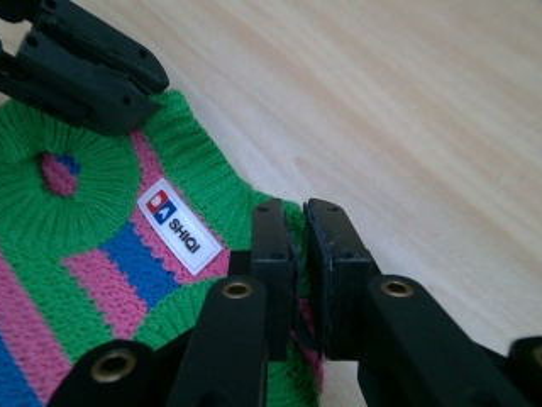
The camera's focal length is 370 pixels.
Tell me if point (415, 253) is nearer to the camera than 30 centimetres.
yes
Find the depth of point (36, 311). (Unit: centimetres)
10.9
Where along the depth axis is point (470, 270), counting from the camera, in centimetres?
14.8
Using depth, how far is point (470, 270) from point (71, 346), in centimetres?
14.4
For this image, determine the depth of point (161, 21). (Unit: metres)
0.206
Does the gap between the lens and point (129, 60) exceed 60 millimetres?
yes
